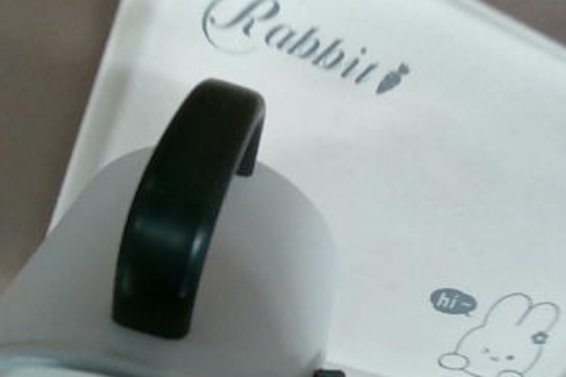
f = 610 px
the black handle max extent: 57 millimetres
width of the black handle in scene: 16 millimetres
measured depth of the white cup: 132 millimetres
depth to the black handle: 112 millimetres
